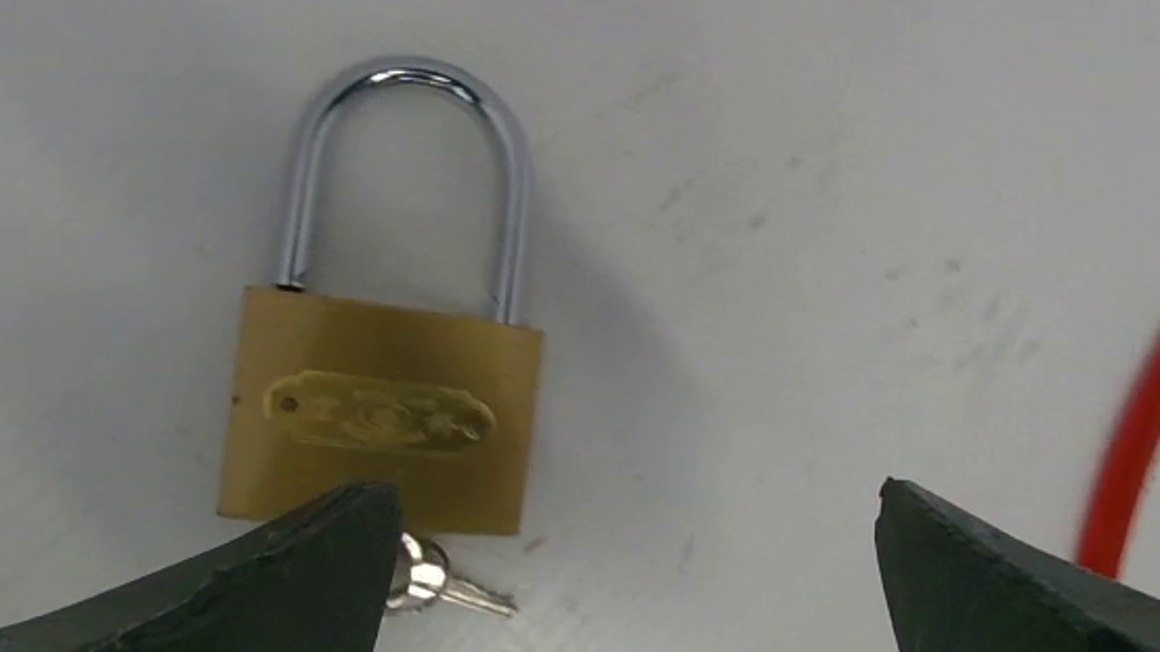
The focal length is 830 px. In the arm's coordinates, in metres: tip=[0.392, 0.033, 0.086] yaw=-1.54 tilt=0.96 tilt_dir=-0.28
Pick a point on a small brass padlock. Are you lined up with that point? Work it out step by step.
Small brass padlock: pixel (353, 390)
Going straight down, the gripper lands at: (532, 471)
Error right in the image ≈ -0.044 m
Error up in the image ≈ 0.019 m
Image right, in the arm's axes = (cos(yaw), sin(yaw)) = (cos(-1.54), sin(-1.54)) = (0.031, -1.000)
Image up, in the arm's axes = (-sin(yaw), cos(yaw)) = (1.000, 0.031)
Move = error right * image right + error up * image up = -0.044 * (0.031, -1.000) + 0.019 * (1.000, 0.031) = (0.018, 0.045) m
Goal = tip + move = (0.392, 0.033) + (0.018, 0.045) = (0.410, 0.078) m
Distance to move = sqrt(0.018^2 + 0.045^2) = 0.048 m
Lined up (within 0.02 m)? 0.048 >= 0.02, so no
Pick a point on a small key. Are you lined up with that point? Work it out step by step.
Small key: pixel (424, 562)
Going straight down, the gripper lands at: (532, 471)
Error right in the image ≈ -0.027 m
Error up in the image ≈ -0.021 m
Image right, in the arm's axes = (cos(yaw), sin(yaw)) = (cos(-1.54), sin(-1.54)) = (0.031, -1.000)
Image up, in the arm's axes = (-sin(yaw), cos(yaw)) = (1.000, 0.031)
Move = error right * image right + error up * image up = -0.027 * (0.031, -1.000) + (-0.021) * (1.000, 0.031) = (-0.022, 0.026) m
Goal = tip + move = (0.392, 0.033) + (-0.022, 0.026) = (0.370, 0.059) m
Distance to move = sqrt((-0.022)^2 + 0.026^2) = 0.034 m
Lined up (within 0.02 m)? 0.034 >= 0.02, so no
